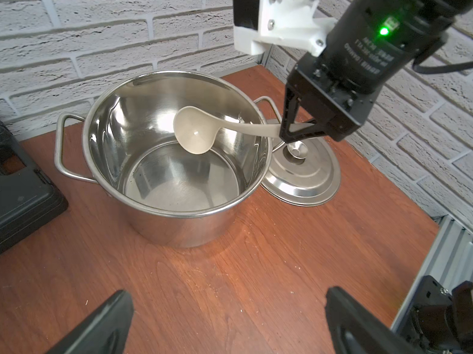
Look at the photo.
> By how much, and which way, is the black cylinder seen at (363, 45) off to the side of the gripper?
Right: 93 mm.
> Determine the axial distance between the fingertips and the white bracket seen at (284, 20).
151 mm.
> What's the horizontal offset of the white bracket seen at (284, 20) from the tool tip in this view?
Right: 46 mm.
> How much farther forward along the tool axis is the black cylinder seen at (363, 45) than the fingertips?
104 mm.
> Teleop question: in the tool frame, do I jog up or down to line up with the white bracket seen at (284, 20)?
Up.
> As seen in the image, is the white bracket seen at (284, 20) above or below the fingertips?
Above.
